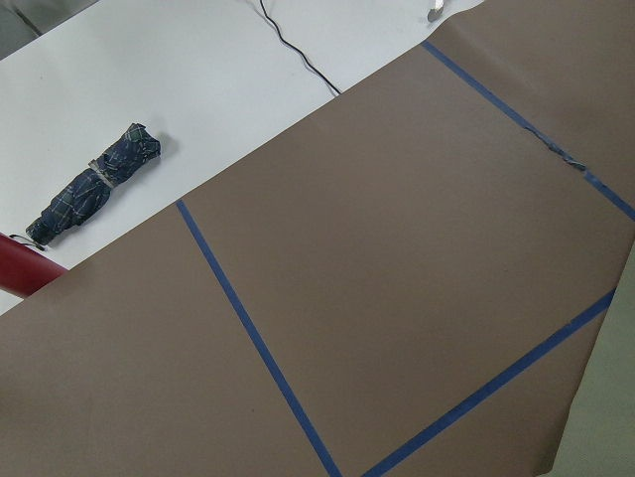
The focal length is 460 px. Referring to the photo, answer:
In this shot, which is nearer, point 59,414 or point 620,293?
point 620,293

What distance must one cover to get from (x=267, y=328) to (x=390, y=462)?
0.601ft

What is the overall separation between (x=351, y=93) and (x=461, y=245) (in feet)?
0.87

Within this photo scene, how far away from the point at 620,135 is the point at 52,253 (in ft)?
2.67

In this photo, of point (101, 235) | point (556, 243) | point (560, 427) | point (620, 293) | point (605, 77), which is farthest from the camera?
point (101, 235)

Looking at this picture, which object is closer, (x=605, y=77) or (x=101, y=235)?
(x=605, y=77)

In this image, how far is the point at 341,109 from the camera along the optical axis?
2.036 ft

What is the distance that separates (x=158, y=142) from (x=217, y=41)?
25.8 cm

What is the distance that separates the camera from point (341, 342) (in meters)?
0.49

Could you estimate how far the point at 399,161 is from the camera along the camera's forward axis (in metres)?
0.57

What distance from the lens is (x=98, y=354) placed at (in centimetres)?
53.5

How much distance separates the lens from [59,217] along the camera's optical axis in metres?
0.72

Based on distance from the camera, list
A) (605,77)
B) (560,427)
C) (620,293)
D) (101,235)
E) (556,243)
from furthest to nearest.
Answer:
(101,235), (605,77), (556,243), (620,293), (560,427)

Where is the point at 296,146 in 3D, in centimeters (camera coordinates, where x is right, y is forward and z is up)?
(-2.9, 60.9, 12.5)

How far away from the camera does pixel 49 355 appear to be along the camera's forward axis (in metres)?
0.55

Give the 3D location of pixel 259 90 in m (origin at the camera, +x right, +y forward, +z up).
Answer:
(-0.102, 0.807, 0.263)

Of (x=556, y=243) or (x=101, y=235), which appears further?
(x=101, y=235)

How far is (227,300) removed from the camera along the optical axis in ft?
1.75

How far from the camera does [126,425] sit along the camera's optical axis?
1.617 feet

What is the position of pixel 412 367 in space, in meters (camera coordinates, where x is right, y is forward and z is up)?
(0.094, 0.462, -0.126)

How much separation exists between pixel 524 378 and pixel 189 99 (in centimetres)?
69.8

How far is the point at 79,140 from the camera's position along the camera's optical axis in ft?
2.76

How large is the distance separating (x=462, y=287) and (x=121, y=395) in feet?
1.28
